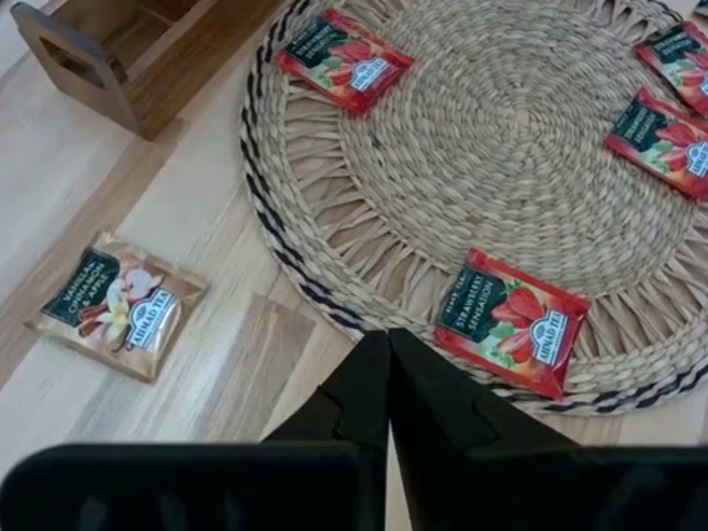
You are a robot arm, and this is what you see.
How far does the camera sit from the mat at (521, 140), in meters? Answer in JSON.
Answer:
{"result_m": 0.321}
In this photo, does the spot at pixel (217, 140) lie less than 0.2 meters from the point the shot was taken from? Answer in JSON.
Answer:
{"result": false}
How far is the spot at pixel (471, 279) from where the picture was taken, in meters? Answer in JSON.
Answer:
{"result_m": 0.271}
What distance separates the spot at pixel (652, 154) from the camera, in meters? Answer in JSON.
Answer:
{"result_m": 0.316}
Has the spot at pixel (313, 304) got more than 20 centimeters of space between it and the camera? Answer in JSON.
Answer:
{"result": true}
